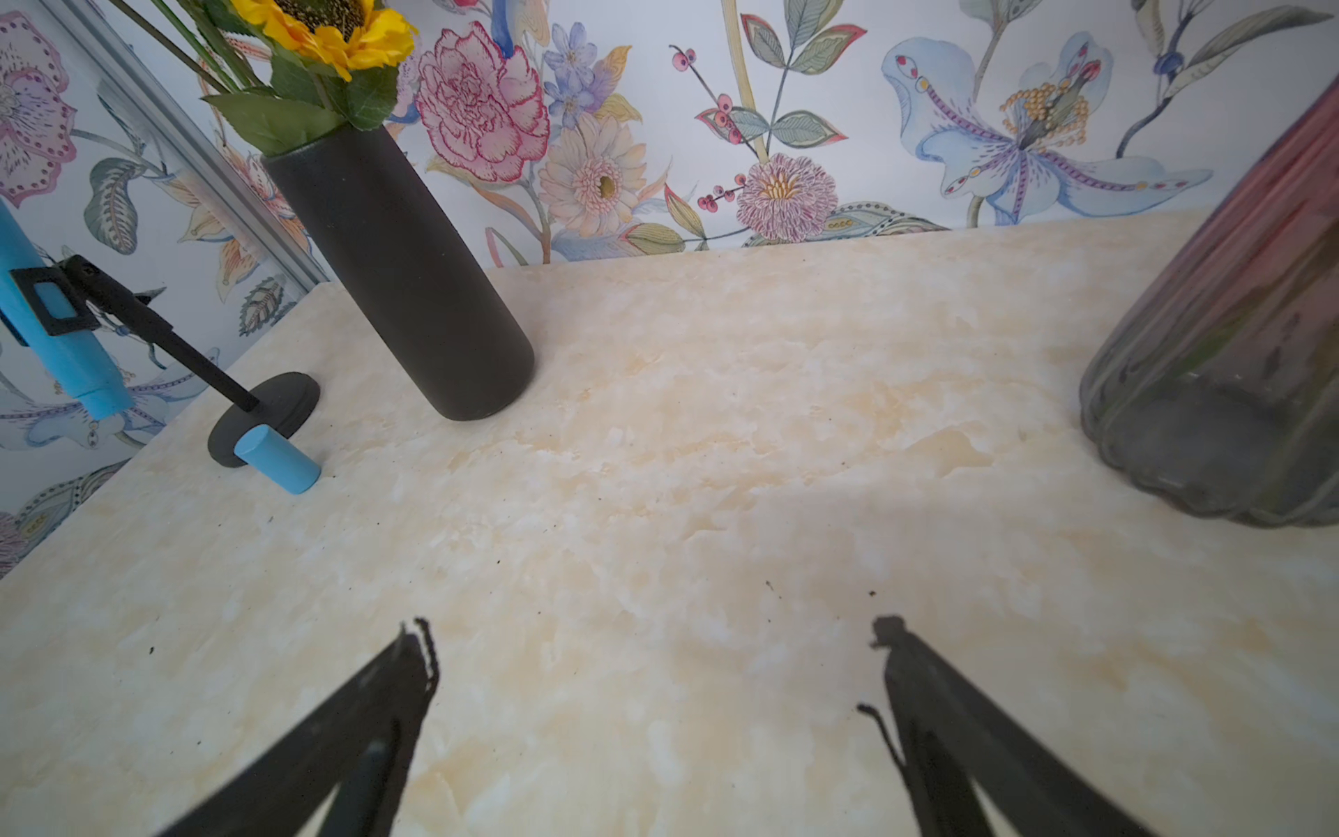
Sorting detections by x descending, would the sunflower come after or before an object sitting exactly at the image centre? After.
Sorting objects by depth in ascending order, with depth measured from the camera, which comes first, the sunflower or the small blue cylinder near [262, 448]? The sunflower.
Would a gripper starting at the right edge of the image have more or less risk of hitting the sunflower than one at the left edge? Less.
